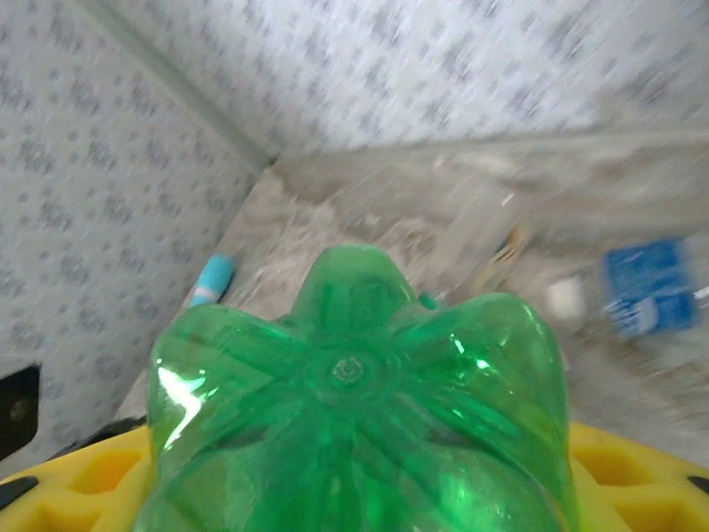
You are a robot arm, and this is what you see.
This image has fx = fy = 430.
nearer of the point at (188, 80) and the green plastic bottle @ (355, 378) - the green plastic bottle @ (355, 378)
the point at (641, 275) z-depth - 11.3 inches
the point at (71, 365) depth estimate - 26.8 inches
